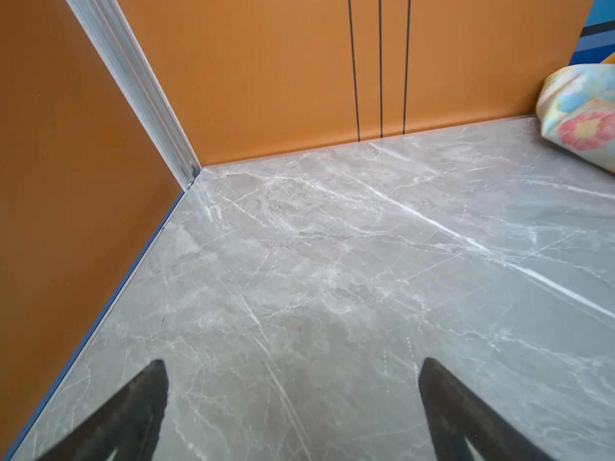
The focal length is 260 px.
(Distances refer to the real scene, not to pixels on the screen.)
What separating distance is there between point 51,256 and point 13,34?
233 mm

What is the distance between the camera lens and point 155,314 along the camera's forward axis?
0.884ft

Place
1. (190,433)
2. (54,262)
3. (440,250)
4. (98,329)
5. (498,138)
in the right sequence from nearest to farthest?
(190,433) → (440,250) → (98,329) → (54,262) → (498,138)

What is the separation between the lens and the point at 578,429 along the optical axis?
15.5cm

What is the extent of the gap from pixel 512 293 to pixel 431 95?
0.999 ft

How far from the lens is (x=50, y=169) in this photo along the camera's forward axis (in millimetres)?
293

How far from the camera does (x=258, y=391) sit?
20.0cm

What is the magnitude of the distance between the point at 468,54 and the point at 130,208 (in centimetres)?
54.0

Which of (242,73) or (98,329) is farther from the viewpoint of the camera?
(242,73)

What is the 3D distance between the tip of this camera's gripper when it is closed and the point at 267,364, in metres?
0.131

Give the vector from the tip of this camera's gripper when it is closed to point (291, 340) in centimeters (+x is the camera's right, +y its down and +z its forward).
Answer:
(-0.9, 3.8, 12.6)

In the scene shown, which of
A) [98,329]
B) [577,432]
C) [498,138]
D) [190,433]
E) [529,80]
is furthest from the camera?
[529,80]

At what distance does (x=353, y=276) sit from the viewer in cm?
25.2

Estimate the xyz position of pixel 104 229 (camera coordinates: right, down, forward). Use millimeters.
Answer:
(-291, -1, 355)

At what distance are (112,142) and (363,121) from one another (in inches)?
15.51

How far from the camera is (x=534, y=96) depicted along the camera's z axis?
389mm

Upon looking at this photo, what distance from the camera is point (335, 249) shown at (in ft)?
0.912

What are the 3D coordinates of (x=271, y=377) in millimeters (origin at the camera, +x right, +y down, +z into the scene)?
(-29, 108, 204)

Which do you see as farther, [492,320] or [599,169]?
[599,169]

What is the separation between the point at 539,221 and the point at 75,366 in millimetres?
465

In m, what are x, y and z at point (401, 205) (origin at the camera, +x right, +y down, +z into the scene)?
(0.107, -0.027, 0.302)

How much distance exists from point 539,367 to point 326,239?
0.188 m

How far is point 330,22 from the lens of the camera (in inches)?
13.68

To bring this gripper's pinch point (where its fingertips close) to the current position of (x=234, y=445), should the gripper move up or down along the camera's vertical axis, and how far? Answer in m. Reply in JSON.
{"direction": "down", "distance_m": 0.090}

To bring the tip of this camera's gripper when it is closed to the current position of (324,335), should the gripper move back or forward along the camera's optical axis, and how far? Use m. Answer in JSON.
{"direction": "forward", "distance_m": 0.124}

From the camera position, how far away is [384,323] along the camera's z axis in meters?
0.215

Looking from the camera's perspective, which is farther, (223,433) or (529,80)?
(529,80)
